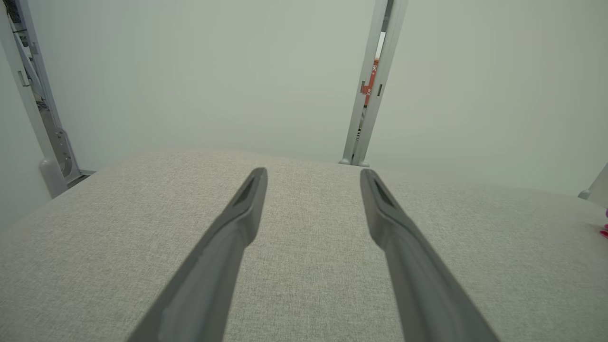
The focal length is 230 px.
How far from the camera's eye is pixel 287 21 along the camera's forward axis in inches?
24.50

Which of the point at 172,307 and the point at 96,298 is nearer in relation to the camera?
the point at 172,307

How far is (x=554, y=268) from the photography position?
0.905ft

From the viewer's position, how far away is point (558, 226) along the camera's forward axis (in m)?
0.365

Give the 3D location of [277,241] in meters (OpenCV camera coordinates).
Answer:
(-0.031, 0.090, 0.267)

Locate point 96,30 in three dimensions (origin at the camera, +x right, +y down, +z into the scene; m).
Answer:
(-0.599, -0.383, 0.630)

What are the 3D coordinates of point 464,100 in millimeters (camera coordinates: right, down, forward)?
(495, -193, 704)

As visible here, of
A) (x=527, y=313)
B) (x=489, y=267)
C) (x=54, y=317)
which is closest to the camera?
(x=54, y=317)

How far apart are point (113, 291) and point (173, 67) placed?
0.661 metres

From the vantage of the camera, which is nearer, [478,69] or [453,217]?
[453,217]

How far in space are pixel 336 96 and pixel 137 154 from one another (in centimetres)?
53.5

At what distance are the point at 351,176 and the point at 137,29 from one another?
28.25 inches

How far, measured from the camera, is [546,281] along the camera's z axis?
0.256 metres

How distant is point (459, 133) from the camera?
753 mm

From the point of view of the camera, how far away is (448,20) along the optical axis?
610 millimetres

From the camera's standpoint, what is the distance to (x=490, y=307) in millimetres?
222

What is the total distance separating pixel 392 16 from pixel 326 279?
2.196 ft

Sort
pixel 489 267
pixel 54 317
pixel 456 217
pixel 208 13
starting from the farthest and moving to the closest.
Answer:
1. pixel 208 13
2. pixel 456 217
3. pixel 489 267
4. pixel 54 317

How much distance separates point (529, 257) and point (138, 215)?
1.652 ft

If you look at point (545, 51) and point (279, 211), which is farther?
point (545, 51)

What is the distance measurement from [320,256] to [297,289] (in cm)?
4.5

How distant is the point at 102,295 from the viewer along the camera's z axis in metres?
0.194

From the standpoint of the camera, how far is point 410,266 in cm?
6.2
